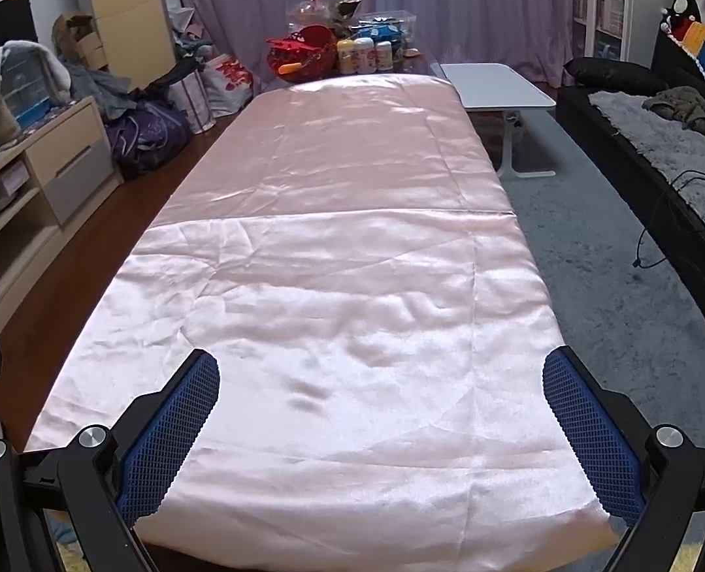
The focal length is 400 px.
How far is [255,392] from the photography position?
13.31 inches

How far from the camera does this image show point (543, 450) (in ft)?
0.838

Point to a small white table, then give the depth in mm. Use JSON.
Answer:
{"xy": [500, 87], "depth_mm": 1202}

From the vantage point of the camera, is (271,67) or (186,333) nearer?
(186,333)

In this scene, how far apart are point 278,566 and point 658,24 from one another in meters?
2.198

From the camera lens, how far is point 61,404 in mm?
337

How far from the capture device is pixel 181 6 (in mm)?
1933

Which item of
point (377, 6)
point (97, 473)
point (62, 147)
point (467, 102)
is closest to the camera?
point (97, 473)

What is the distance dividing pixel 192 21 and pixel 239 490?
2.683 m

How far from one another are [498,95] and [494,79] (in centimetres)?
20.0

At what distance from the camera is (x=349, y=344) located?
0.363 metres

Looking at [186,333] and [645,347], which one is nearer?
[186,333]

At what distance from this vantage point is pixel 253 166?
66.3cm

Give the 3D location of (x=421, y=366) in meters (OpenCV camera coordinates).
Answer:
(0.058, 0.069, 0.334)

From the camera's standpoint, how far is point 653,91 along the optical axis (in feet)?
3.891

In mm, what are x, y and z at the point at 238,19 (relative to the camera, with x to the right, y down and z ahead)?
(-740, -1626, 2025)

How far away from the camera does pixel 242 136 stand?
78.7cm

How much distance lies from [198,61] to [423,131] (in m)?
1.910
